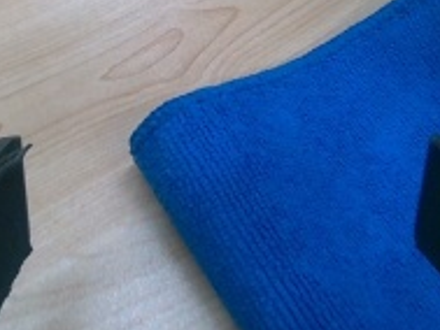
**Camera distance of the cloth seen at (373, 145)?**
roughly 171 millimetres

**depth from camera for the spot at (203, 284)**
roughly 146 millimetres

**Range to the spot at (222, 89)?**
roughly 156 millimetres

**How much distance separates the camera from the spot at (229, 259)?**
roughly 139 millimetres

